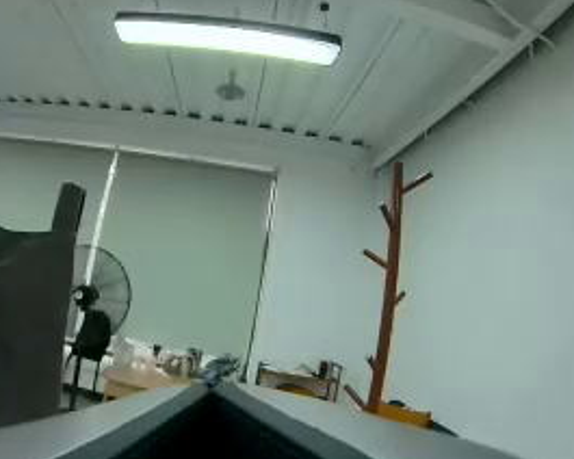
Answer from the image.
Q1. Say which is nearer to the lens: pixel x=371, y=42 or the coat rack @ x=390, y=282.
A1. coat rack @ x=390, y=282

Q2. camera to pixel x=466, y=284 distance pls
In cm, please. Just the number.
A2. 195.2

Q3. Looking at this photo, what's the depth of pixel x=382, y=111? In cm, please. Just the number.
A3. 268.2

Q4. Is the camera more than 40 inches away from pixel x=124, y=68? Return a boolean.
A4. True

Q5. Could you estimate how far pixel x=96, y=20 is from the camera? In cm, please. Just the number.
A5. 171.7

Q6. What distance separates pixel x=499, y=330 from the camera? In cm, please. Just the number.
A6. 162.2

